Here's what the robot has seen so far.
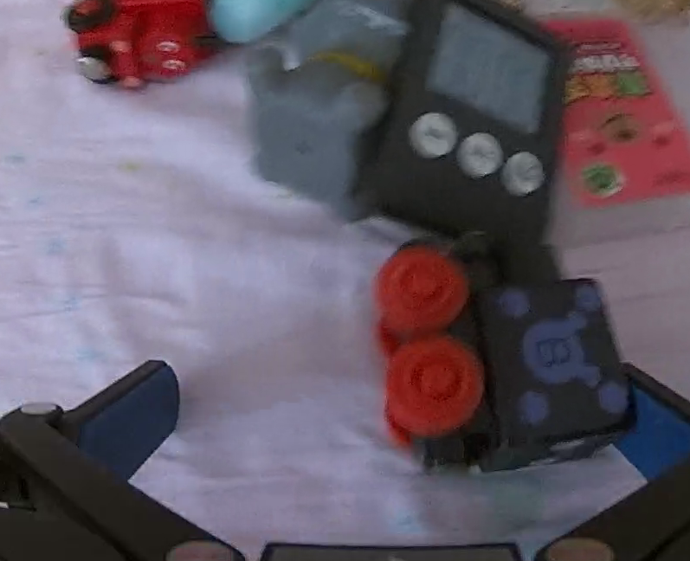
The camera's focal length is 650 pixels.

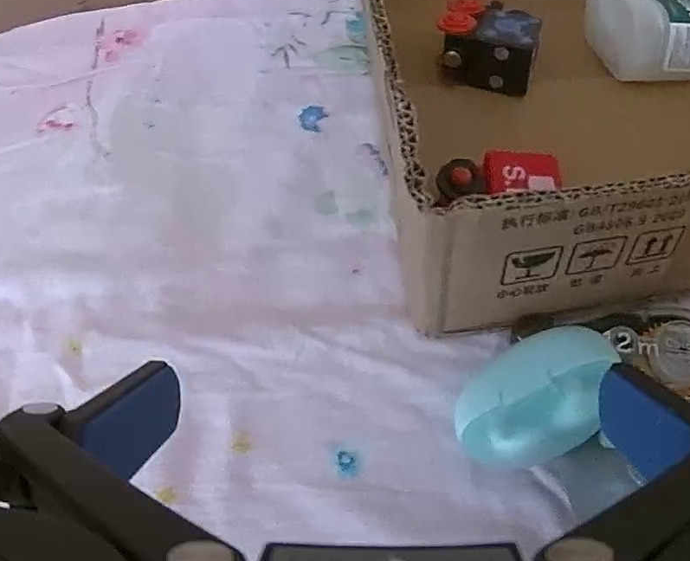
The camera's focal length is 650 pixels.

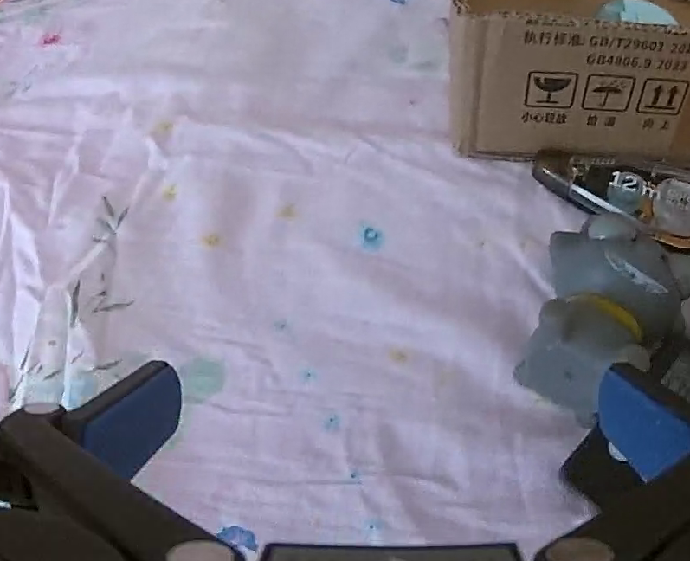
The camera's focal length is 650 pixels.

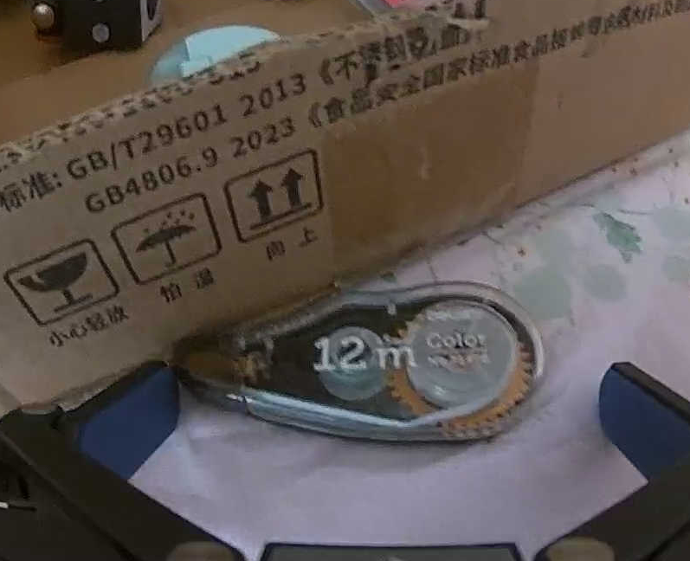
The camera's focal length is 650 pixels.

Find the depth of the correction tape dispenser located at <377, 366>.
About 5.6 in from the camera.
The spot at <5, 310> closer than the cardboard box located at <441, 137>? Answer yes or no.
yes
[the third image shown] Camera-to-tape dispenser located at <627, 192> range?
I'd say 9.7 in.
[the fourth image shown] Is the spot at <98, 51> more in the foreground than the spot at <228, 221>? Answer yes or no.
no
